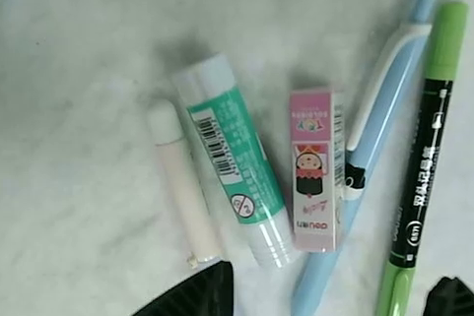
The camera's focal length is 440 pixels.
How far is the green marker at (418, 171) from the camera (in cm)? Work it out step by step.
True span ≈ 1.0 cm
Endpoints: (407, 169), (434, 175)
Span in the image = √((434 - 407)² + (175 - 169)²) = 28 px
Depth = focal length × true span / span in the image = 440 × 1.0 / 28 = 15.7 cm
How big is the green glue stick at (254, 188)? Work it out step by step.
True span ≈ 7.8 cm
Endpoints: (197, 64), (289, 261)
Span in the image = √((289 - 197)² + (261 - 64)²) = 217 px
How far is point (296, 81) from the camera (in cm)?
16.4
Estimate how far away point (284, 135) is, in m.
0.17
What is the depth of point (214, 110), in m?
0.14
